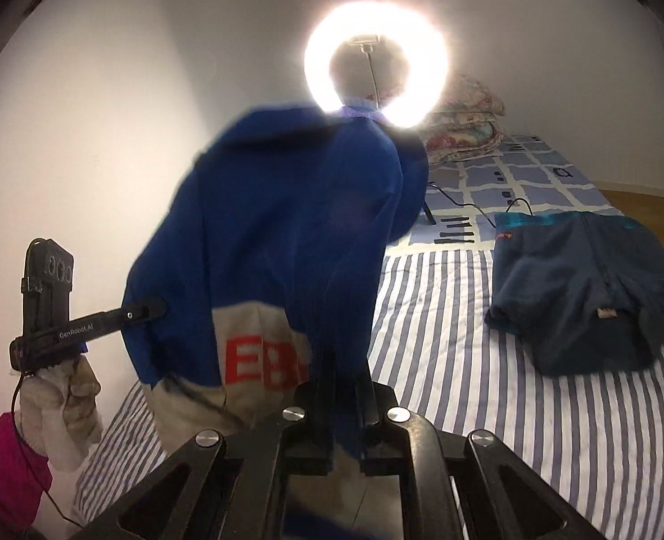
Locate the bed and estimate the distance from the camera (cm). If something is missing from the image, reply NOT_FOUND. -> <471, 380>, 26.3 cm
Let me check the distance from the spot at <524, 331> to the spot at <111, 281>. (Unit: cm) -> Looks like 74.3 cm.
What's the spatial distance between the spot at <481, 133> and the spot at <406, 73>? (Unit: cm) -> Estimated: 50.1 cm.
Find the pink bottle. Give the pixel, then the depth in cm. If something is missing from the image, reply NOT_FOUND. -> NOT_FOUND
